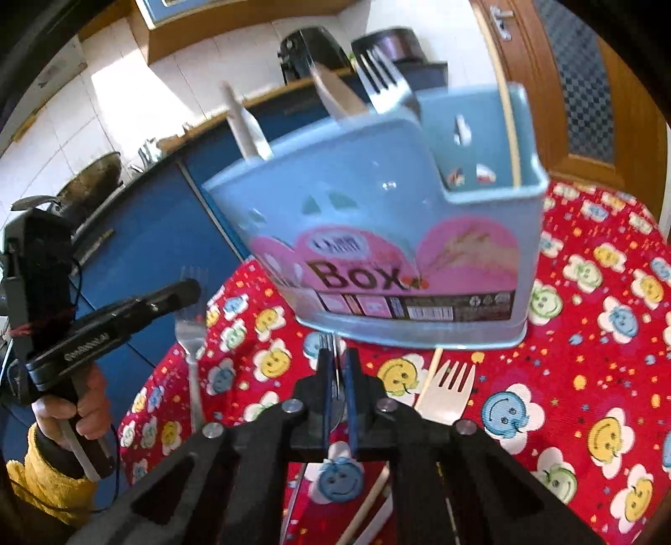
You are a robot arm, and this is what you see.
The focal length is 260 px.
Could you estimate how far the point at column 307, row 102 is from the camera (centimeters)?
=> Maybe 56.6 cm.
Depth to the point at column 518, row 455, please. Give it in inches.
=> The point at column 518, row 455 sits about 3.5 in away.
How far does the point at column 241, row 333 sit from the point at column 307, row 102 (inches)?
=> Around 25.4 in, point to point.
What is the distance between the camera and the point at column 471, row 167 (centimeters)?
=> About 12.1 cm.
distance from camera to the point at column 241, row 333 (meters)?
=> It's about 0.256 m away.
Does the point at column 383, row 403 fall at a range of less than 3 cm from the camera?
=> no
